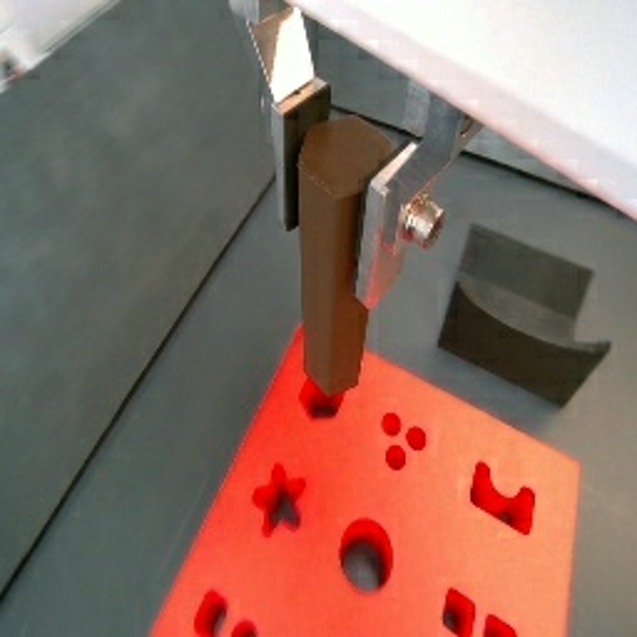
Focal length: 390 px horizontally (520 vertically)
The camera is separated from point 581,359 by 31 cm.
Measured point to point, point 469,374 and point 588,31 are 33 cm apart.
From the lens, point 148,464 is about 35 cm away.
